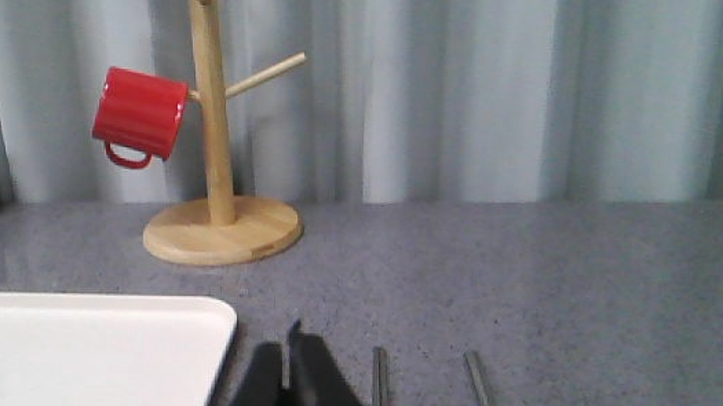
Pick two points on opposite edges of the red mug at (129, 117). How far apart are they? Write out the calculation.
Physical size ≈ 6.6 cm
Edge pixels: (98, 110), (178, 130)
Size in pixels = √((178 − 98)² + (130 − 110)²) = 82 px
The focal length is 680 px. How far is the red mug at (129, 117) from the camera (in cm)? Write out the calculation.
Depth = focal length × physical size / size in pixels = 680 × 6.6 / 82 = 54.7 cm
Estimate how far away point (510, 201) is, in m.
0.69
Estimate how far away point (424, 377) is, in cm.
42.1
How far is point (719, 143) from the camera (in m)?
0.66
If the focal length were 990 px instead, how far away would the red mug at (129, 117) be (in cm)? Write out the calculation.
Depth = focal length × physical size / size in pixels = 990 × 6.6 / 82 = 79.7 cm
